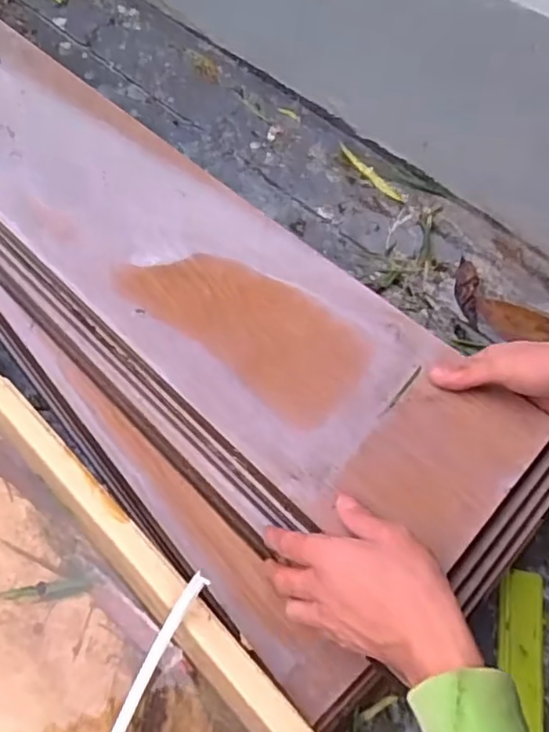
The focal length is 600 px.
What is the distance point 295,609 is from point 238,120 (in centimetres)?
65.0

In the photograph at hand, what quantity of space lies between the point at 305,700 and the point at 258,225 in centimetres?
40.7

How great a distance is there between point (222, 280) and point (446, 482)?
0.257 meters

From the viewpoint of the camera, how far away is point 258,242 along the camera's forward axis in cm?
57.1

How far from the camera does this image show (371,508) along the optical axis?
47.0 centimetres

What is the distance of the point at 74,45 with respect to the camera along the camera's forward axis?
88.2 centimetres

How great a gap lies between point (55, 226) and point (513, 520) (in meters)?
0.485

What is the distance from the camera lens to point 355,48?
72.4cm

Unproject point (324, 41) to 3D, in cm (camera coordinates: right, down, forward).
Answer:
(6.3, -42.0, 74.2)

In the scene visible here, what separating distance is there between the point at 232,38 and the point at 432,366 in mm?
623

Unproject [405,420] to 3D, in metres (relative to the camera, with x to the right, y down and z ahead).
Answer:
(0.102, 0.040, 0.499)

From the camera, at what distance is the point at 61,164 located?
619 mm

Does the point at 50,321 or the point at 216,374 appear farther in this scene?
the point at 50,321

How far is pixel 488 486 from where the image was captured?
480mm

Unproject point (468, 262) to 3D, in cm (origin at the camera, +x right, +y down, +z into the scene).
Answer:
(22.7, -12.7, 72.9)

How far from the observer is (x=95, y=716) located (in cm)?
47.3

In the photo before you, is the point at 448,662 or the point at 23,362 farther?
the point at 23,362

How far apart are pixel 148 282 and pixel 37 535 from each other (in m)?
0.250

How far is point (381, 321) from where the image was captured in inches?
21.29

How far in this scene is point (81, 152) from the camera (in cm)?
62.8

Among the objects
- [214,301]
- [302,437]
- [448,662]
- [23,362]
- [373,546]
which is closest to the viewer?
[448,662]

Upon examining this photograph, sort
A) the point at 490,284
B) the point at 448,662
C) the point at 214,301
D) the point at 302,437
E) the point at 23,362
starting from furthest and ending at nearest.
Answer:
the point at 490,284 → the point at 23,362 → the point at 214,301 → the point at 302,437 → the point at 448,662

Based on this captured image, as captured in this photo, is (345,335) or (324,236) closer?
(345,335)
